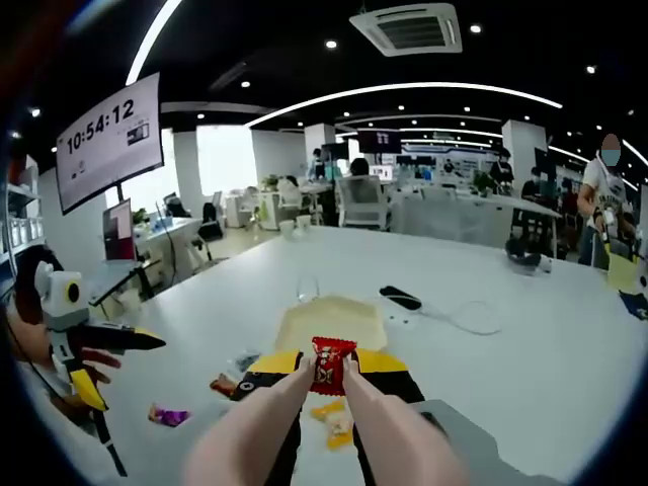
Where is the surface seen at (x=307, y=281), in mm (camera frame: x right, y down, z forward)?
(-61, 90, 622)

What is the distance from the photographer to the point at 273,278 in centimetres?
64.8

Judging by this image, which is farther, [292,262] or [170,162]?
[170,162]

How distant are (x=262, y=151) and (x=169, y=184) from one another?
2.76m

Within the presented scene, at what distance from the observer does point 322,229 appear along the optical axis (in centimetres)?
114.2

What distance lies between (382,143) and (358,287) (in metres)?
2.62

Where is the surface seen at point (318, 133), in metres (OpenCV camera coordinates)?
(-0.288, -3.467, 5.601)

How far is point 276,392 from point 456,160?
652.9cm

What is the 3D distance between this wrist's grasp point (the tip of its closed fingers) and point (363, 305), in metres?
0.33

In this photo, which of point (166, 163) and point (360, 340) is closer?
point (360, 340)

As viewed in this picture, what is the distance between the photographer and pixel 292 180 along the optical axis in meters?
3.47

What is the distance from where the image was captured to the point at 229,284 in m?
0.63

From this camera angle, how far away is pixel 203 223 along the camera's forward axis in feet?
7.16

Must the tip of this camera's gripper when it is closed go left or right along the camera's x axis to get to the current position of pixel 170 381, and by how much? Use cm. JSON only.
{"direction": "left", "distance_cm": 31.1}

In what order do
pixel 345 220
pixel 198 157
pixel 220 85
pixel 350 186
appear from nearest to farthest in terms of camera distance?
pixel 350 186 < pixel 345 220 < pixel 220 85 < pixel 198 157

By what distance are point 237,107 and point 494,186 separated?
5005 mm

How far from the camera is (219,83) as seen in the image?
2519 mm

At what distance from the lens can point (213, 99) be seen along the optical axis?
282.7cm

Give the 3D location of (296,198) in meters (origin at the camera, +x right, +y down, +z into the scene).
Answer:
(-0.541, -0.885, 3.516)

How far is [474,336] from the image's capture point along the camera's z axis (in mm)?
339

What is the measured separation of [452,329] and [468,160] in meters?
6.25

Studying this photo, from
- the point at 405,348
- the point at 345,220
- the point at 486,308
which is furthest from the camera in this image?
the point at 345,220

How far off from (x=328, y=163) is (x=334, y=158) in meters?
0.21

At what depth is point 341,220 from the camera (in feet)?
7.40

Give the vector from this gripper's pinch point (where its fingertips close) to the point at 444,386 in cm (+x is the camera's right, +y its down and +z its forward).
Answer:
(17.5, 16.0, 12.7)

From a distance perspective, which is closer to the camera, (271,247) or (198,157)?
(271,247)

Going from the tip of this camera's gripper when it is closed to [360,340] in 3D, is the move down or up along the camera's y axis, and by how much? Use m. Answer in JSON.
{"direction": "down", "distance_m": 0.113}
